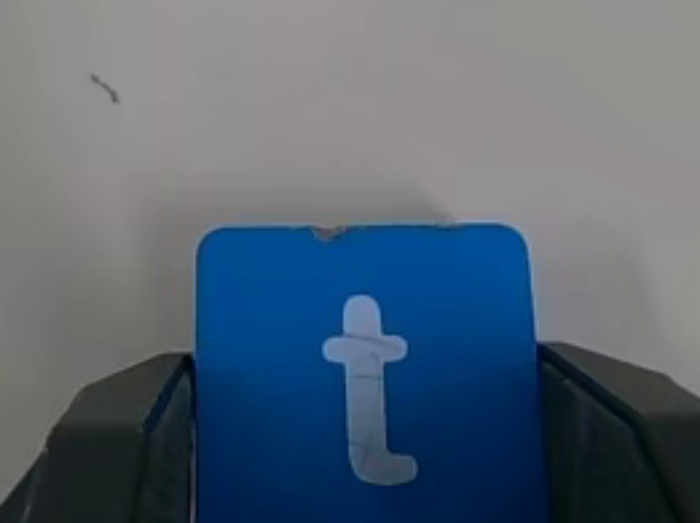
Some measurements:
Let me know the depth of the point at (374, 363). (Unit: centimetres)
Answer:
Looks like 9.8 centimetres.
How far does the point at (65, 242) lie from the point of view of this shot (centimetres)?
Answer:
Close to 12.1 centimetres.
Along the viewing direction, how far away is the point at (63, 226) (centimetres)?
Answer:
12.1 centimetres from the camera.
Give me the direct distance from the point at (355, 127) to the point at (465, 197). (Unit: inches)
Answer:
Around 0.6 inches, point to point.
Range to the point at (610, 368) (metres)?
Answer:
The point at (610, 368) sits about 0.091 metres away.
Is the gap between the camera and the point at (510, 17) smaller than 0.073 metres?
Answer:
no
